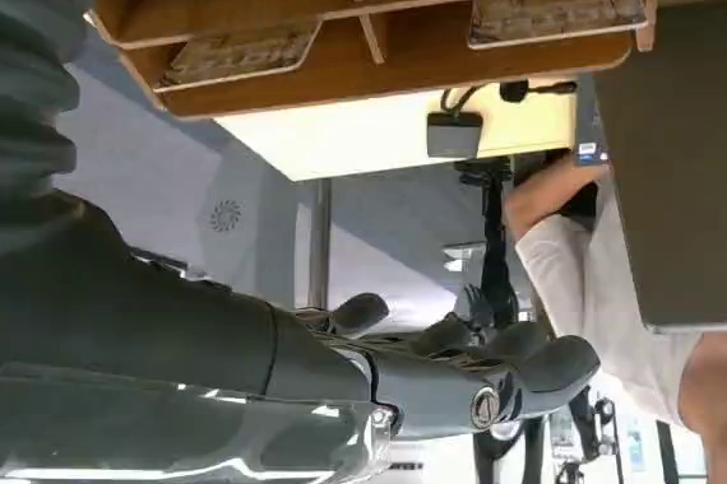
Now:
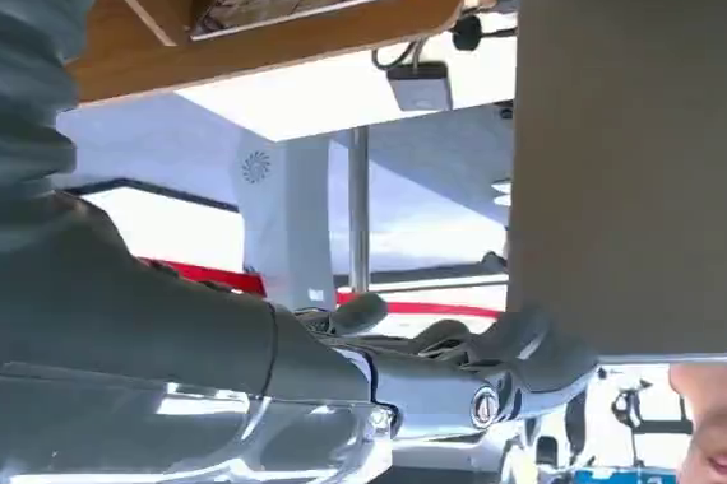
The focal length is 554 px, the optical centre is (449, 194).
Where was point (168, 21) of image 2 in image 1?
[376, 40]
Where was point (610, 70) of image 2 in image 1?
[682, 114]
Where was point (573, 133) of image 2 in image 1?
[661, 160]
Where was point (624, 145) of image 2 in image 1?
[707, 170]
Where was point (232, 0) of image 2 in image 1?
[484, 23]
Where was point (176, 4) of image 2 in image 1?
[378, 28]
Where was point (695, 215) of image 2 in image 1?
out of view
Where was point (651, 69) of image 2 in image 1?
[716, 115]
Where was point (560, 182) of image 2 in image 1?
[659, 197]
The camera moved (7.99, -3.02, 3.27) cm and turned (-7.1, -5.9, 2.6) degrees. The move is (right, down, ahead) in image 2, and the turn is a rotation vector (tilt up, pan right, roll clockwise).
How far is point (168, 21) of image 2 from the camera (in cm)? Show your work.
Same point in image 1: (376, 40)
Lens distortion: small
Corrected for the turn = (376, 40) rotated by (7.1, 5.9, -2.6) degrees = (423, -33)
Shift in x = 423 - 168 = 255 px
Pixels from centre = 423 - 449 = -26 px
Depth = (focal length * move right - pixels from centre * move ahead) / shift = (554 * 7.99 - (-26) * 3.27) / 255 = (4426.46 - (-85.02)) / 255 = 4511.48 / 255 = 17.7 cm
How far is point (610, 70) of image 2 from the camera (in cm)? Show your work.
Same point in image 1: (682, 114)
Lens distortion: small
Corrected for the turn = (682, 114) rotated by (7.1, 5.9, -2.6) degrees = (754, 23)
Shift in x = 754 - 610 = 144 px
Pixels from centre = 754 - 449 = 305 px
Depth = (focal length * move right - pixels from centre * move ahead) / shift = (554 * 7.99 - 305 * 3.27) / 144 = (4426.46 - 997.35) / 144 = 3429.11 / 144 = 23.8 cm
